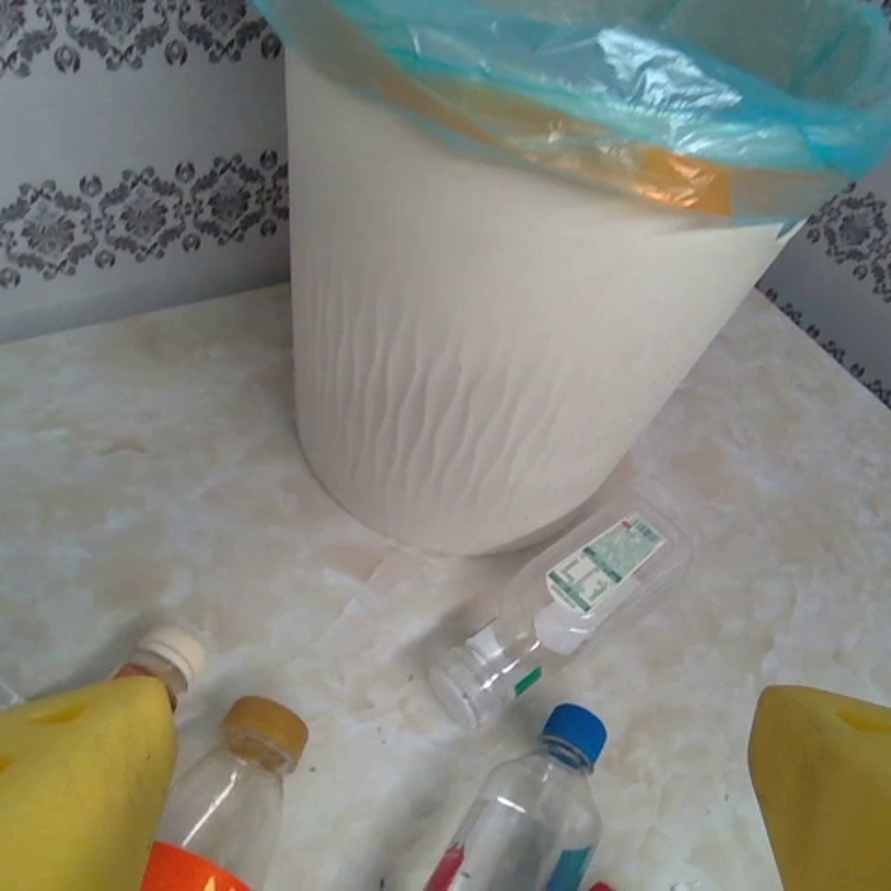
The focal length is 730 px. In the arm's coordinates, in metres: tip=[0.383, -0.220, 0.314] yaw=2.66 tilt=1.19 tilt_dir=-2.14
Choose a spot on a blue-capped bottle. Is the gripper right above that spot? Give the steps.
Blue-capped bottle: at (529, 834)
Where the gripper would land: below the picture
Gap right in the picture ≈ 0.100 m
Gap up in the picture ≈ 0.059 m
Picture right, in the arm's axes = (cos(yaw), sin(yaw)) = (cos(2.66), sin(2.66)) = (-0.886, 0.463)
Picture up, in the arm's axes = (-sin(yaw), cos(yaw)) = (-0.463, -0.886)
Move = gap right × picture right + gap up × picture up = 0.100 × (-0.886, 0.463) + 0.059 × (-0.463, -0.886) = (-0.116, -0.006) m
Target = tip + move = (0.383, -0.220) + (-0.116, -0.006) = (0.267, -0.226) m
Distance to move = √((-0.116)² + (-0.006)²) = 0.116 m
Lined up (within 0.02 m)? 0.116 ≥ 0.02, so no
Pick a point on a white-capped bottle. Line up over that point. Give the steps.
White-capped bottle: at (611, 567)
Where the gripper would land: below the picture
Gap right in the picture ≈ 0.136 m
Gap up in the picture ≈ 0.184 m
Picture right, in the arm's axes = (cos(yaw), sin(yaw)) = (cos(2.66), sin(2.66)) = (-0.886, 0.463)
Picture up, in the arm's axes = (-sin(yaw), cos(yaw)) = (-0.463, -0.886)
Move = gap right × picture right + gap up × picture up = 0.136 × (-0.886, 0.463) + 0.184 × (-0.463, -0.886) = (-0.206, -0.100) m
Target = tip + move = (0.383, -0.220) + (-0.206, -0.100) = (0.177, -0.320) m
Distance to move = √((-0.206)² + (-0.100)²) = 0.229 m
Already lined up (within 0.02 m)? 0.229 ≥ 0.02, so no
